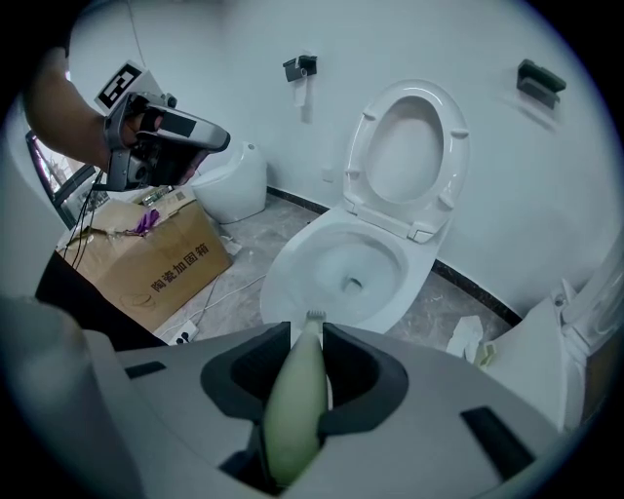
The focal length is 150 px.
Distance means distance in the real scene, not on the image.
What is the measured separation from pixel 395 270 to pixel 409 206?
203mm

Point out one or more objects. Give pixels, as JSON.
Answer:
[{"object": "pale green toilet brush", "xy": [295, 395]}]

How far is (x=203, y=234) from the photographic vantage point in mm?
661

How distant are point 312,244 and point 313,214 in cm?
86.7

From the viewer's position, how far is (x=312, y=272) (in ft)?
1.67

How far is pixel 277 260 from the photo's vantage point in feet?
1.19

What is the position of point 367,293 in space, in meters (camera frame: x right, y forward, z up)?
(0.225, 0.529, -0.160)

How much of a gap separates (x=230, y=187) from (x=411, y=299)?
1.28 metres

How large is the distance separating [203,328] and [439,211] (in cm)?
106.4

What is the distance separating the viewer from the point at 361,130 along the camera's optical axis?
1.195 feet

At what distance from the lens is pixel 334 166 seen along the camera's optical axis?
2.897ft

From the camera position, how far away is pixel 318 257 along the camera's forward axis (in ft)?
1.71

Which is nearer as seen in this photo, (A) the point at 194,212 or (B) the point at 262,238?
(A) the point at 194,212

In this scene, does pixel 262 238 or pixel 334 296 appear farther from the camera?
pixel 262 238

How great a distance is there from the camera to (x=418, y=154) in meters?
0.33

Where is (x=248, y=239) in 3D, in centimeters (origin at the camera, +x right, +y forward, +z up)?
(-46.1, 108.3, 9.7)

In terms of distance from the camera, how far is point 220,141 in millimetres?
124

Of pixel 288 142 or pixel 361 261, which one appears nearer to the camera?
pixel 361 261
